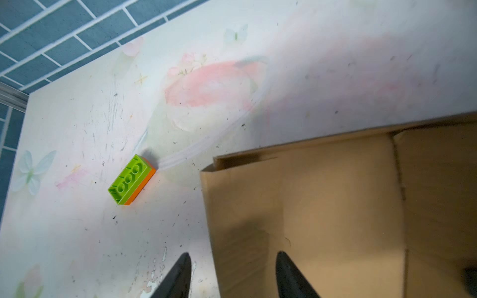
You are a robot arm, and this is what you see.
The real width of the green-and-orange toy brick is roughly 40 millimetres.
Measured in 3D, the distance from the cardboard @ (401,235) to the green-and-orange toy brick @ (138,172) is 307 millimetres.
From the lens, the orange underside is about 256 millimetres away.
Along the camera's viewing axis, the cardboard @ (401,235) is 148 millimetres out.
